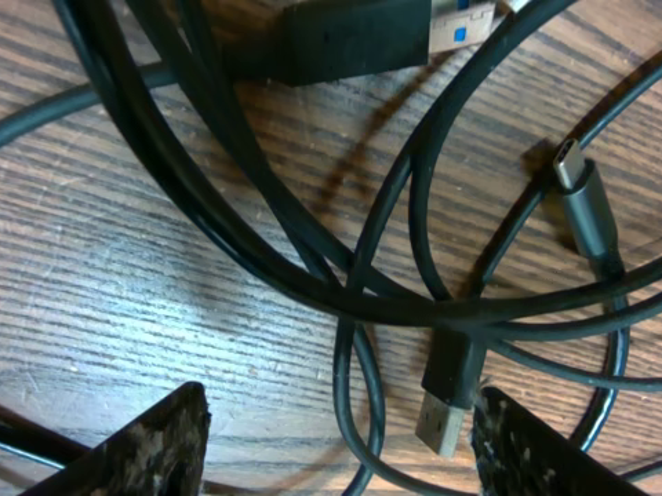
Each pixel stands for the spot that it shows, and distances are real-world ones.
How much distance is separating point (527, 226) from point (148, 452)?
93 millimetres

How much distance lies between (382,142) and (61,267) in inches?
3.00

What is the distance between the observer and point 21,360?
110 millimetres

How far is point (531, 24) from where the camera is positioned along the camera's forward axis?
86 millimetres

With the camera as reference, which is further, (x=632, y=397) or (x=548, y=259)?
(x=632, y=397)

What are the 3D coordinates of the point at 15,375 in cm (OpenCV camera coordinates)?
(-7.7, 3.1, 11.1)

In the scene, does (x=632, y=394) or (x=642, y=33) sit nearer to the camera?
(x=642, y=33)

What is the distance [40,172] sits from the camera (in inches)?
3.62

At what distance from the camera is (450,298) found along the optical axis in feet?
0.362

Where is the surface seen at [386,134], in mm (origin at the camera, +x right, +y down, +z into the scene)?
(12, -24, 96)

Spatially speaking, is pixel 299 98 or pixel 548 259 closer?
pixel 299 98

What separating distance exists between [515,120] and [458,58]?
1.9cm

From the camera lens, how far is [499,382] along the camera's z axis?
0.423 feet

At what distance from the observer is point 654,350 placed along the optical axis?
0.428 feet

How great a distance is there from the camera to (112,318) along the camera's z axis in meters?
0.108

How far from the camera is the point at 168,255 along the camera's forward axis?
102mm
